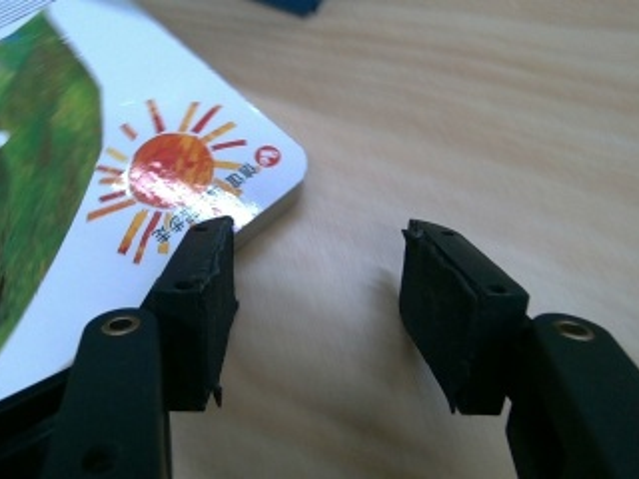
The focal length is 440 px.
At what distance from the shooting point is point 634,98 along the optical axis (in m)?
0.149

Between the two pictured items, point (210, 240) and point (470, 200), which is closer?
point (210, 240)

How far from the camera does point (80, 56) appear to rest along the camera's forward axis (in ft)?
0.379

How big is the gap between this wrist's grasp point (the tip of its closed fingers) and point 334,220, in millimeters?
15

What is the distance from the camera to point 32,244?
85 millimetres

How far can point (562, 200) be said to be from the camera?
0.130 m

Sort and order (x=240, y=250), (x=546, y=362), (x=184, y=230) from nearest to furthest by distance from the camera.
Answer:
1. (x=546, y=362)
2. (x=184, y=230)
3. (x=240, y=250)

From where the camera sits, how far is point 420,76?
0.146m

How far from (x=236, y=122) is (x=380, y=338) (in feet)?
0.235

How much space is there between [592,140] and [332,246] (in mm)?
89

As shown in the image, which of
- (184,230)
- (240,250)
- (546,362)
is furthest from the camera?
(240,250)

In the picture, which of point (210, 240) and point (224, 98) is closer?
point (210, 240)

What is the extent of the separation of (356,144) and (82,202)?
0.255 feet

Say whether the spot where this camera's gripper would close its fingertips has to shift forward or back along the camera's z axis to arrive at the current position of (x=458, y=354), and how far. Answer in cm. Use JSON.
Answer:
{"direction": "back", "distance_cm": 3.7}

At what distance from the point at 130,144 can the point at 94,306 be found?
4.3 centimetres

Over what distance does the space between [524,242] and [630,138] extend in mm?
54

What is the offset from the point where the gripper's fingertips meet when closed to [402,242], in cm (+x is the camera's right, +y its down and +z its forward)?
(2.3, -0.6, 0.7)

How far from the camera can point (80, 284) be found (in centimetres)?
8.3

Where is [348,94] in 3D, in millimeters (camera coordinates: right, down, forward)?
(9, -46, 140)

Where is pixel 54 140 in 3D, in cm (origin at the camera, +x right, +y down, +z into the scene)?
(-6.2, -2.3, 9.7)

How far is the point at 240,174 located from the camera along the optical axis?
118mm

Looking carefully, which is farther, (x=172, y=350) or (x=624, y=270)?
(x=624, y=270)

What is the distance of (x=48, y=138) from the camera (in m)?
0.096

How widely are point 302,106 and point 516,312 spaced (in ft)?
0.303

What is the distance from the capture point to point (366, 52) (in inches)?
5.84

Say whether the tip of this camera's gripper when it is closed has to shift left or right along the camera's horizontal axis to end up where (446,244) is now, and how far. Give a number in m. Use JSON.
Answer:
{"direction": "right", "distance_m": 0.025}

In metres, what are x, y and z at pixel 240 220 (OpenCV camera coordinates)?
(-0.020, -0.005, 0.109)
